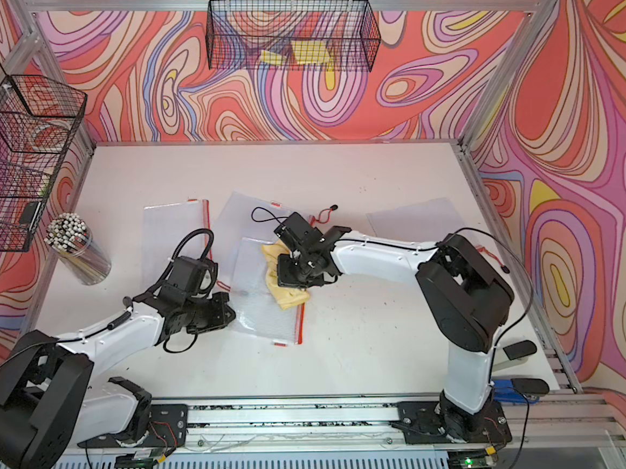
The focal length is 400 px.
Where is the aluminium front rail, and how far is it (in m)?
(566, 423), 0.767 m
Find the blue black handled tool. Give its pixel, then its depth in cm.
(511, 396), 77.2 cm
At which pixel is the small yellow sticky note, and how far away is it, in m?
(269, 57), 0.839 m
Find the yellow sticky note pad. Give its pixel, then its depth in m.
(306, 50), 0.915 m
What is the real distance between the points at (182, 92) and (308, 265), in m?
0.662
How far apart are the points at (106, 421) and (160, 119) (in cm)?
82.3
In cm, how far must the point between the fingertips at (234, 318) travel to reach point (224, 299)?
10.4
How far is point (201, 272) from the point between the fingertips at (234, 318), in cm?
19.7
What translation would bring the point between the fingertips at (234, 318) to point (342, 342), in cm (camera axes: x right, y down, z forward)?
23.5, 4.7, -1.3
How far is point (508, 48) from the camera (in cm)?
102.2
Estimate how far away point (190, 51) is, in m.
1.035
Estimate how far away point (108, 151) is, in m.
1.243
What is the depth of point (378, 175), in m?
1.144
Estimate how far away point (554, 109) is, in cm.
89.2
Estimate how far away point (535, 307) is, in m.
0.945
